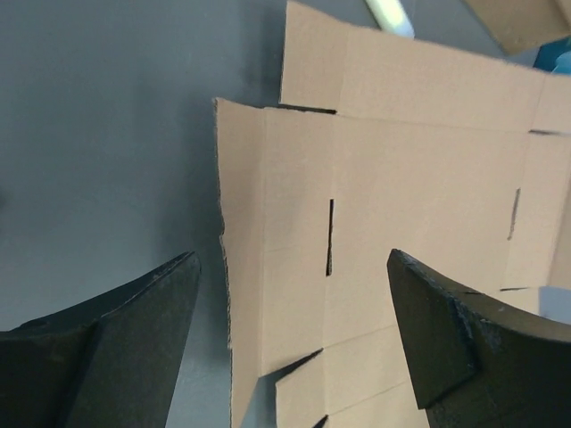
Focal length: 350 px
- Cropping away the half of the image without the part of the cardboard @ <426, 165>, which half would be kept, right or left?
- right
- Which side edge of the image, right or left, would the cardboard @ <426, 165> reach if pushed sideways along the longest route out?
- left
